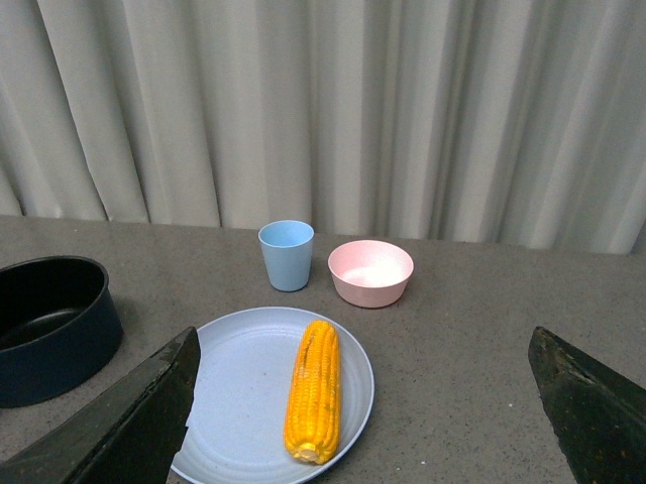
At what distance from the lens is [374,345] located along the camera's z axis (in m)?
0.481

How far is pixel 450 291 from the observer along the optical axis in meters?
0.574

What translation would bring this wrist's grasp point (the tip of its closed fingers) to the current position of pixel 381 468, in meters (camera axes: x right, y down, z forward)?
(0.042, 0.172, 0.249)

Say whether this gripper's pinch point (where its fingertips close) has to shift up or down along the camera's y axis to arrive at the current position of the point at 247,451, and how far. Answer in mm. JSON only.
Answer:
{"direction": "down", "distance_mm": 162}

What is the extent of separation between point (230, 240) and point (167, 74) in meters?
0.282

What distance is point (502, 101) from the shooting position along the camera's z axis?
59.7 centimetres

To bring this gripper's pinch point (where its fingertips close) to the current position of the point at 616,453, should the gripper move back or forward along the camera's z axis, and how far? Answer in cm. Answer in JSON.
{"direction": "back", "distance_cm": 2.7}

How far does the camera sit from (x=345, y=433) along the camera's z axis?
1.192ft

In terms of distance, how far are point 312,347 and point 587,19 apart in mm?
569

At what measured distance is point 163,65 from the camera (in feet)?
1.986

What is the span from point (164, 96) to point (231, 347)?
16.32 inches

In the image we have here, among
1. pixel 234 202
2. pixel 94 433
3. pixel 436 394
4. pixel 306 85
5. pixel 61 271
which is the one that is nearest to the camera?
pixel 94 433

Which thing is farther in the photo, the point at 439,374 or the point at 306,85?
the point at 306,85

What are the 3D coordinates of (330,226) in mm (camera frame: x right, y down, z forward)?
(13, -38, 742)

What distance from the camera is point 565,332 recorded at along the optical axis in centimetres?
49.8

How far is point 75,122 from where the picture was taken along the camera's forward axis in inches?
26.55

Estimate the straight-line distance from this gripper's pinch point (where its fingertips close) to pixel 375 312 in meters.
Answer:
0.445

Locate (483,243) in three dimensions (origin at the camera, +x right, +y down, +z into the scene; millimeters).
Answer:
(278, -6, 696)

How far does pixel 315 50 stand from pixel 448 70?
0.656 ft

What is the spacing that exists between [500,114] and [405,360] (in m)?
0.403

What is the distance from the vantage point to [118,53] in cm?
63.3

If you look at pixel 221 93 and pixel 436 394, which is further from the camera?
pixel 221 93

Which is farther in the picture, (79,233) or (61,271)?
(79,233)

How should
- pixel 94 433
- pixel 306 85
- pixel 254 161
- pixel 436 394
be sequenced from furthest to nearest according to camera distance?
1. pixel 254 161
2. pixel 306 85
3. pixel 436 394
4. pixel 94 433

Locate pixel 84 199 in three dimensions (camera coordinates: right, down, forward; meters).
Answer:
(-0.461, -0.092, 0.768)

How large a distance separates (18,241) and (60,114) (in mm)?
240

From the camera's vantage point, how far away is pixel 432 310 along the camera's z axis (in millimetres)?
537
